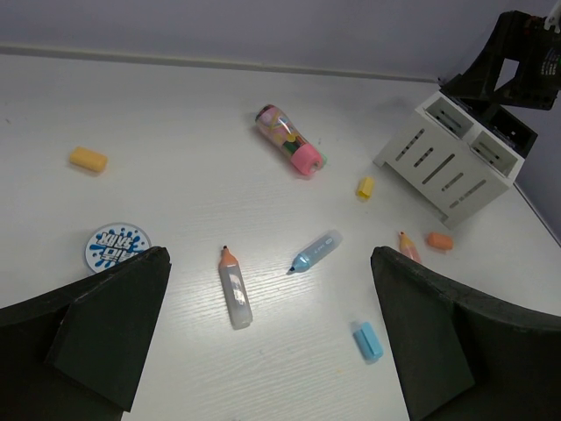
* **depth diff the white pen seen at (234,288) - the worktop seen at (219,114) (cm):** -16.2
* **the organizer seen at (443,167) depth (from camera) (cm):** 55.6
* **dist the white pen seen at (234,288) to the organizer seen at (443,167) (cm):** 38.8
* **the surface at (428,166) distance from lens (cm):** 57.1
